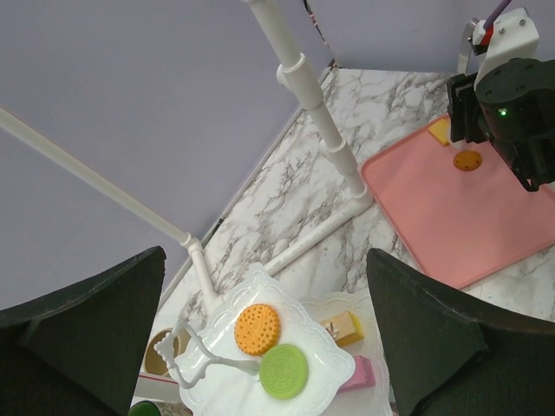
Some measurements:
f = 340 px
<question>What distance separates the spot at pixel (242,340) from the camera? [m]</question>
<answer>The camera is separated from the spot at pixel (242,340) by 0.323 metres.</answer>
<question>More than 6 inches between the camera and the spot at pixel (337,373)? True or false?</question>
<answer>True</answer>
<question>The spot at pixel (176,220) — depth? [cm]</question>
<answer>In camera coordinates, the spot at pixel (176,220) has a depth of 76.8 centimetres.</answer>
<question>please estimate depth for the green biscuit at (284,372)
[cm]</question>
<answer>In camera coordinates, the green biscuit at (284,372) has a depth of 29.1 centimetres.</answer>
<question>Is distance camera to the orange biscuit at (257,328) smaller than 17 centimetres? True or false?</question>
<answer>False</answer>
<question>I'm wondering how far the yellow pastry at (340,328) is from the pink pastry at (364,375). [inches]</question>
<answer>distance from the pink pastry at (364,375) to the yellow pastry at (340,328) is roughly 2.1 inches</answer>
